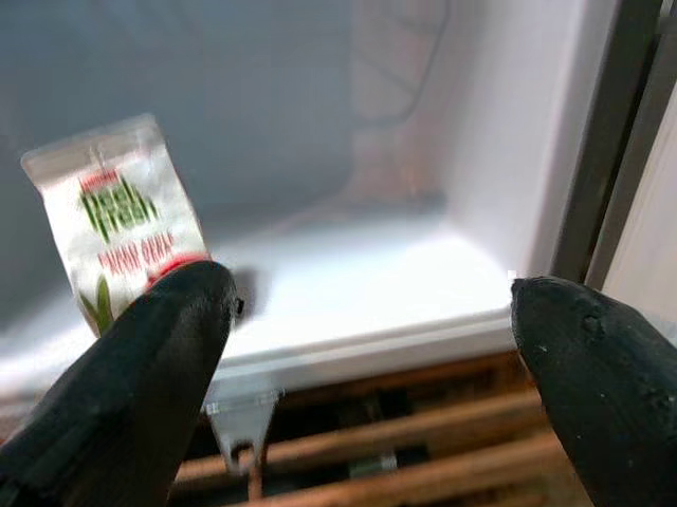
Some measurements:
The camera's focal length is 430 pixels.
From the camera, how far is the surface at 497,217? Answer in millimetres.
262mm
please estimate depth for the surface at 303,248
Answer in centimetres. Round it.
34cm
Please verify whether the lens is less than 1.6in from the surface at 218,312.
no
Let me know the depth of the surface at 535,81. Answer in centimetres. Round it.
21cm
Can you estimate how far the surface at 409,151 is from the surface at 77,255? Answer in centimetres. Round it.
25cm
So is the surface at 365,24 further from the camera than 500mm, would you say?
no
